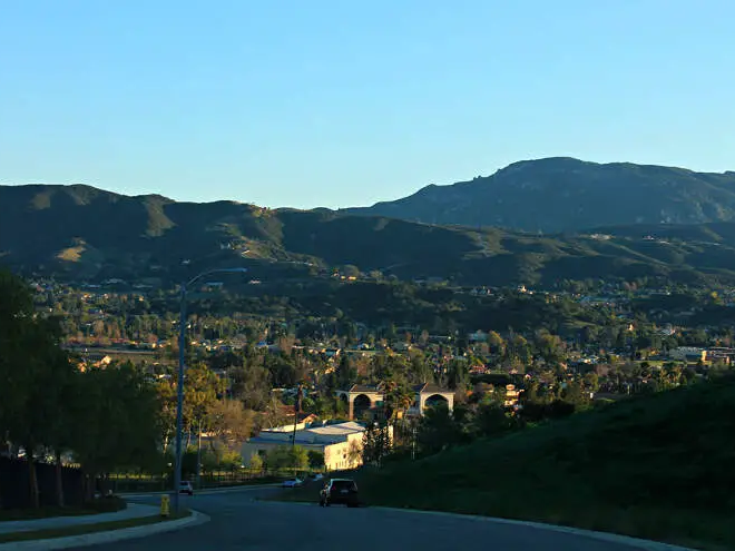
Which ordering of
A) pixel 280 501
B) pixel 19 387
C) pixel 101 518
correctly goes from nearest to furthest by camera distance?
pixel 19 387, pixel 101 518, pixel 280 501

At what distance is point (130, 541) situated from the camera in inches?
1148

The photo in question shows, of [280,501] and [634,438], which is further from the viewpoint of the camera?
[280,501]

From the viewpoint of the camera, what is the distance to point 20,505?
43.7 meters

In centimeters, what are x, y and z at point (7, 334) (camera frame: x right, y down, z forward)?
(-941, 154, 3069)

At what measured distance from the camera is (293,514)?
45.4 metres

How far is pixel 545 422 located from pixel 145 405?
2852 centimetres

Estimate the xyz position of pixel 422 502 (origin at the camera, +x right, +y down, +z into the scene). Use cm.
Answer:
(273, 1127, 5849)

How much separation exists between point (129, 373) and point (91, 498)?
8.12m

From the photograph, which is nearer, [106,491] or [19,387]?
[19,387]

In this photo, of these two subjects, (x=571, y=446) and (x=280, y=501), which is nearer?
(x=571, y=446)

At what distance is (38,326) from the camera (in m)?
36.0

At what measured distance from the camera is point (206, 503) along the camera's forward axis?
2627 inches

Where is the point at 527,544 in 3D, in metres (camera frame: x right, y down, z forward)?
(4.08, 6.88, 30.11)

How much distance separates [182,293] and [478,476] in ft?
64.5

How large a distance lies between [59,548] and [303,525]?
11.9m

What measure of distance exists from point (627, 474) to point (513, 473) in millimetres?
8117

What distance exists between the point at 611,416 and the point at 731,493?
61.7 ft

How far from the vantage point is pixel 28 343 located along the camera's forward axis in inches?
1312

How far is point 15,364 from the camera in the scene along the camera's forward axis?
31000 mm

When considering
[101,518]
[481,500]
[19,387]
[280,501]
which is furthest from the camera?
[280,501]

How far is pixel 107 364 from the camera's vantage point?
62884 millimetres

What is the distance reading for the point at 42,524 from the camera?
3305 centimetres
